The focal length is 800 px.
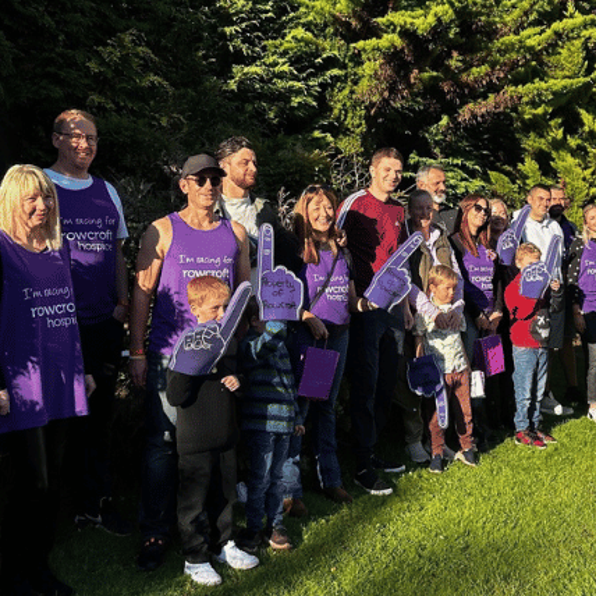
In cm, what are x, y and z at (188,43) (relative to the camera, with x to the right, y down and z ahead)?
(-176, -413, 1307)

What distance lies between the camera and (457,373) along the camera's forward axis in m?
6.11

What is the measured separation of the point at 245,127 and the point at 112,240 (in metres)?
8.10

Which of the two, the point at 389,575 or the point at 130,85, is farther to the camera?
the point at 130,85

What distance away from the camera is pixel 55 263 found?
396cm

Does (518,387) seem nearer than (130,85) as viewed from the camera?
Yes

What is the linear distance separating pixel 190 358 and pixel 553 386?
22.0 ft

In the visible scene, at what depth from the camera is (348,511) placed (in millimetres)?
5193

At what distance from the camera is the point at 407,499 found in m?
5.44

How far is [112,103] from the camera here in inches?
392

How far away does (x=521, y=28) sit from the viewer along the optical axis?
14.4 m

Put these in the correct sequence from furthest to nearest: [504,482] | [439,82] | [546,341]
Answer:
[439,82], [546,341], [504,482]

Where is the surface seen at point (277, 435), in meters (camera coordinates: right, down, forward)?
(-0.11, 0.77, 4.52)

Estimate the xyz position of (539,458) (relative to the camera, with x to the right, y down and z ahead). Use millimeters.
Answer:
(1965, 1308, 6373)

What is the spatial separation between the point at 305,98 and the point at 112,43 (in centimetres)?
465

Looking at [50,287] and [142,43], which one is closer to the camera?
[50,287]

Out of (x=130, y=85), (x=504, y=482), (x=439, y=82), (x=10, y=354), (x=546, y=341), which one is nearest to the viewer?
(x=10, y=354)

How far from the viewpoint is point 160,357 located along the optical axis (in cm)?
434

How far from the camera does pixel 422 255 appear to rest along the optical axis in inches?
242

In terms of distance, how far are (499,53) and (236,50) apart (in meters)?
4.73

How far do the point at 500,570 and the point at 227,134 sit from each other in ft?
25.6

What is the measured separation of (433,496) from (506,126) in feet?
40.0

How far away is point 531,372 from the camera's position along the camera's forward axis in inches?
269
